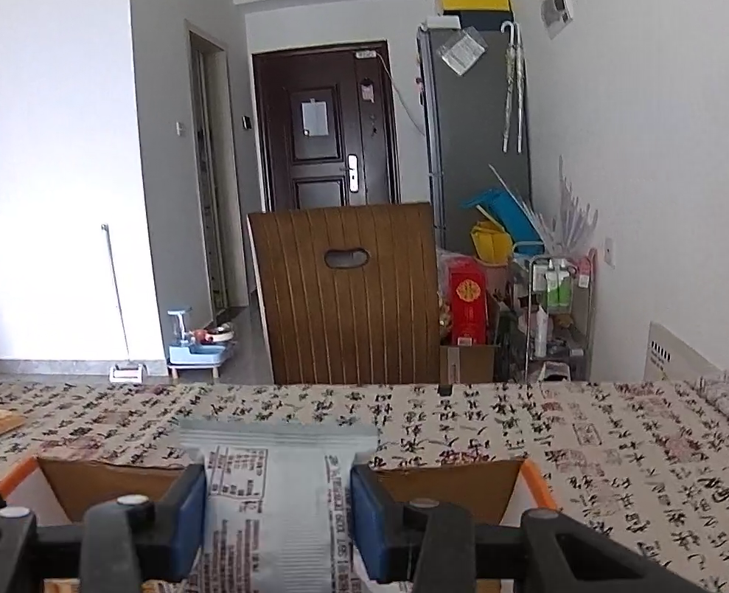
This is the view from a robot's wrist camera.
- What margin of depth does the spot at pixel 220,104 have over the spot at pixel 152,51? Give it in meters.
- roughly 1.17 metres
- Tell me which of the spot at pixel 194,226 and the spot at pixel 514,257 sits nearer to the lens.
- the spot at pixel 514,257
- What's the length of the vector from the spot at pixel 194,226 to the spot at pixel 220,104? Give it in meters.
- roughly 1.15 metres
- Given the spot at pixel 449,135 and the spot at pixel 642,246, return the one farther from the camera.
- the spot at pixel 449,135
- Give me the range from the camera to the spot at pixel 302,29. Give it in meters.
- roughly 4.27 metres
